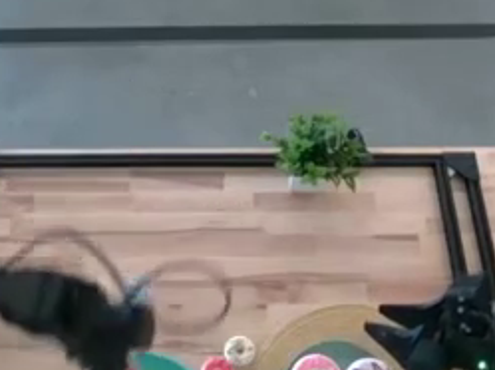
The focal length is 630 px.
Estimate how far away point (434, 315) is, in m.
0.752
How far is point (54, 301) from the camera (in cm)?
72.6
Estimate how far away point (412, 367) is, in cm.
65.3
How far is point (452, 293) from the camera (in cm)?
67.3
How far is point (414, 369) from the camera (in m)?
0.653
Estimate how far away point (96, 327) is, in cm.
76.6
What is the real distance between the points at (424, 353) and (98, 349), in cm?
40.6
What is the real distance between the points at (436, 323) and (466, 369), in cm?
7.8
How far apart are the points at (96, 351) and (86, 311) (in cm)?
9.3
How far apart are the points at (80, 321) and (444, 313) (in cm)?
43.0
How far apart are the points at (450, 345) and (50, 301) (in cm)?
44.8
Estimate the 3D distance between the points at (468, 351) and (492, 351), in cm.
2.4
